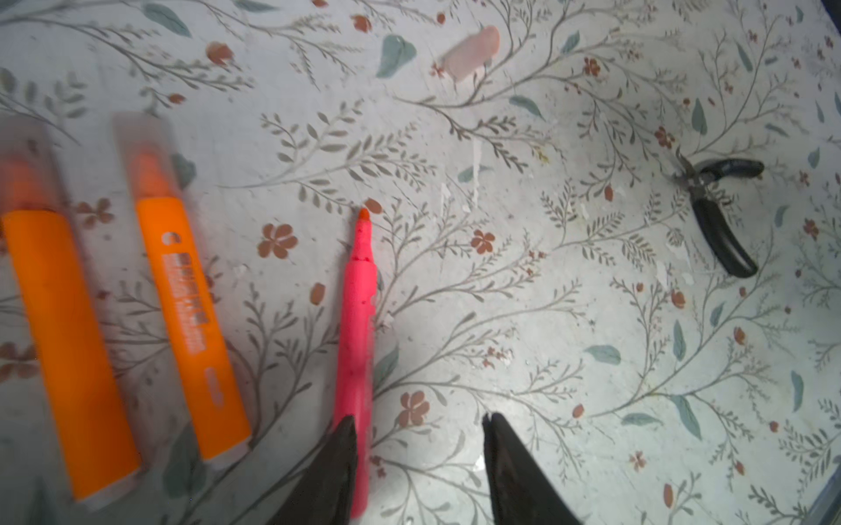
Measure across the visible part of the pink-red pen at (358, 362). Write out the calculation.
Actual size ≈ 1.4 cm
Opposite edges: (337, 362), (371, 363)
Size in pixels = √((371 - 337)² + (363 - 362)²) = 34 px
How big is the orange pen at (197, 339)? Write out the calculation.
Actual size ≈ 14.3 cm
Opposite edges: (136, 113), (231, 463)
Size in pixels = √((231 - 136)² + (463 - 113)²) = 363 px
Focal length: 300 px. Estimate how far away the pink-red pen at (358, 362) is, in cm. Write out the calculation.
Distance from the camera = focal length × actual size / size in pixels = 300 × 1.4 / 34 = 12.4 cm
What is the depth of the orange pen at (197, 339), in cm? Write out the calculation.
Distance from the camera = focal length × actual size / size in pixels = 300 × 14.3 / 363 = 11.8 cm
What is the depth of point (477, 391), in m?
0.147
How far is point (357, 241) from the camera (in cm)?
13.5
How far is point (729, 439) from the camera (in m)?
0.184
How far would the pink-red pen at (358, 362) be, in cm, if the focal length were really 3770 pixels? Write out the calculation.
Distance from the camera = focal length × actual size / size in pixels = 3770 × 1.4 / 34 = 155.2 cm
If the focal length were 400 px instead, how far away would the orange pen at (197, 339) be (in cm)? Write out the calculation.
Distance from the camera = focal length × actual size / size in pixels = 400 × 14.3 / 363 = 15.8 cm
